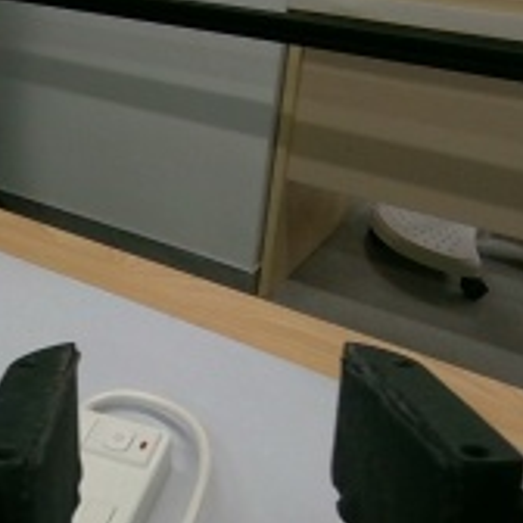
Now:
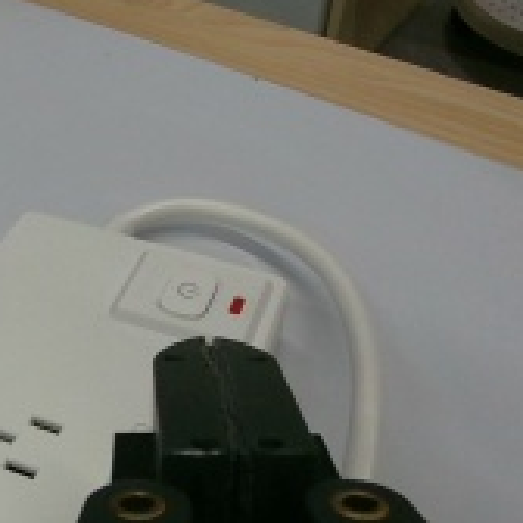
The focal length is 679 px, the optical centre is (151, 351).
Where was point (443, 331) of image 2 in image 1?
[260, 462]
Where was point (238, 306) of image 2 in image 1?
[144, 445]
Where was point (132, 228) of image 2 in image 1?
[93, 406]
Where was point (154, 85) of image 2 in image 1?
[109, 320]
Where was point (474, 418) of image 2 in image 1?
[269, 505]
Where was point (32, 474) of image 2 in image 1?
hidden
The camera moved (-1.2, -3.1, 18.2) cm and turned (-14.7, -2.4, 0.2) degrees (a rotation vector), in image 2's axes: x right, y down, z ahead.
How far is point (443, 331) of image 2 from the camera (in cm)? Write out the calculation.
In image 1: (260, 462)
Lens distortion: small
Without the rotation = (260, 462) rotated by (14.7, 2.4, -0.2) degrees = (289, 286)
Shift in x = 289 - 443 = -154 px
Pixels from centre = 289 - 151 = 138 px
Depth = (focal length × move right - pixels from centre × move ahead) / shift = (679 × (-1.2) - 138 × 18.2) / (-154) = (-814.8 - 2511.6) / (-154) = -3326.4 / (-154) = 21.6 cm
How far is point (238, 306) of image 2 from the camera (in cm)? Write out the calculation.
In image 1: (144, 445)
Lens distortion: small
Without the rotation = (144, 445) rotated by (14.7, 2.4, -0.2) degrees = (173, 270)
Shift in x = 173 - 238 = -65 px
Pixels from centre = 173 - 151 = 22 px
Depth = (focal length × move right - pixels from centre × move ahead) / shift = (679 × (-1.2) - 22 × 18.2) / (-65) = (-814.8 - 400.4) / (-65) = -1215.2 / (-65) = 18.7 cm
